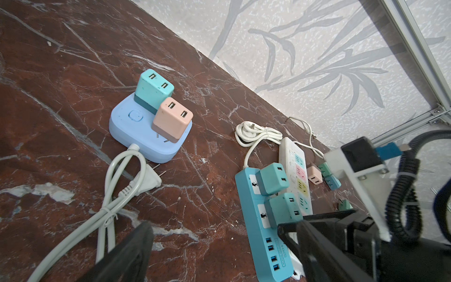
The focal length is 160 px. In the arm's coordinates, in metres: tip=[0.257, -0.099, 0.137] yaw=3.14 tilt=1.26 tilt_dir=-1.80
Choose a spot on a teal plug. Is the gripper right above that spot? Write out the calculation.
Teal plug: at (271, 177)
Where the gripper would land: (154, 259)
Offset right in the picture ≈ 0.143 m
Offset up in the picture ≈ 0.107 m
Picture right, in the arm's axes = (cos(yaw), sin(yaw)) = (cos(3.14), sin(3.14)) = (-1.000, 0.002)
Picture up, in the arm's axes = (-sin(yaw), cos(yaw)) = (-0.002, -1.000)
Move = offset right × picture right + offset up × picture up = 0.143 × (-1.000, 0.002) + 0.107 × (-0.002, -1.000) = (-0.143, -0.107) m
Target = tip + move = (0.257, -0.099) + (-0.143, -0.107) = (0.114, -0.206) m
Length of the move = √((-0.143)² + (-0.107)²) = 0.179 m
Lined up (within 0.02 m)? 0.179 ≥ 0.02, so no
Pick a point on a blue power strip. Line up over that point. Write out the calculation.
Blue power strip: at (273, 264)
Where the gripper would land: (154, 259)
Offset right in the picture ≈ 0.155 m
Offset up in the picture ≈ 0.000 m
Picture right, in the arm's axes = (cos(yaw), sin(yaw)) = (cos(3.14), sin(3.14)) = (-1.000, 0.002)
Picture up, in the arm's axes = (-sin(yaw), cos(yaw)) = (-0.002, -1.000)
Move = offset right × picture right + offset up × picture up = 0.155 × (-1.000, 0.002) + 0.000 × (-0.002, -1.000) = (-0.155, 0.000) m
Target = tip + move = (0.257, -0.099) + (-0.155, 0.000) = (0.102, -0.099) m
Length of the move = √((-0.155)² + 0.000²) = 0.155 m
Lined up before moving (within 0.02 m)? 0.155 ≥ 0.02, so no
